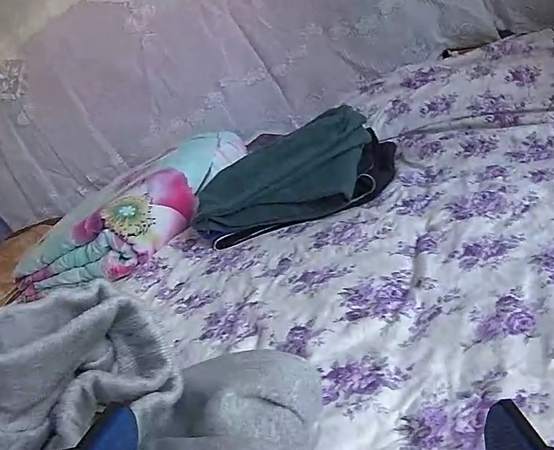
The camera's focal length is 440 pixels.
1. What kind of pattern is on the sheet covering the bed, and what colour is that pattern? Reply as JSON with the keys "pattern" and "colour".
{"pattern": "floral", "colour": "purple"}
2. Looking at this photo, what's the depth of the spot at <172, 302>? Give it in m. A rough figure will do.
0.52
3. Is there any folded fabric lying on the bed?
Yes, there is folded fabric lying on the bed.
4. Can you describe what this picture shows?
The picture shows a bed with a white and purple flowered sheet, with a dark green folded cloth, a rolled aqua and pink flowered bundle and a crumpled grey fabric on it, beside a pale patterned backdrop.
